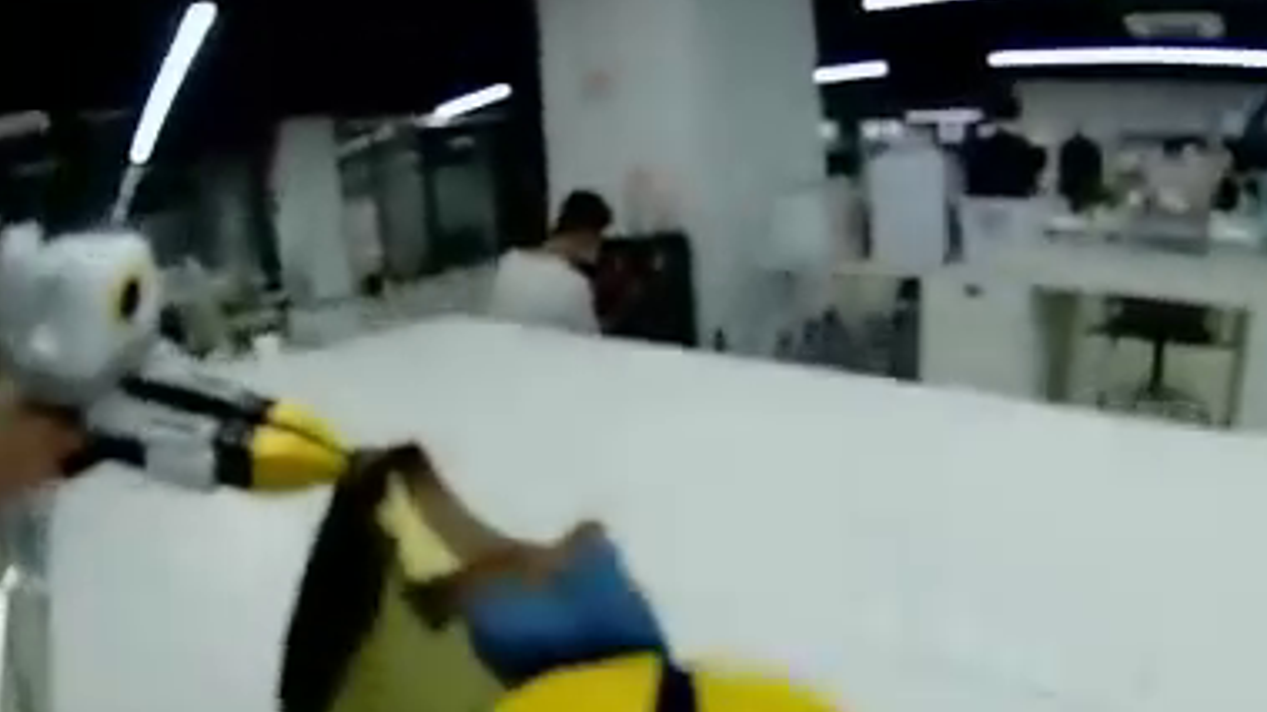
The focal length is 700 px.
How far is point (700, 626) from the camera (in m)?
0.525
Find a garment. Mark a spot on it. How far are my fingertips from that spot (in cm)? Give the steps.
Where the fingertips would meet: at (716, 616), depth ≈ 12.8 cm
Garment: at (543, 289), depth ≈ 231.5 cm
Forward = object depth − fingertip depth = 231.5 − 12.8 = 218.7 cm
Right of the fingertips ≈ -39.3 cm
Down from the fingertips ≈ -19.1 cm
Straight-line distance = √(forward² + right² + down²) = √(218.7² + (-39.3)² + (-19.1)²) = 223.0 cm
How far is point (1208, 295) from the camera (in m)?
1.672
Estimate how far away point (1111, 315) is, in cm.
271.7
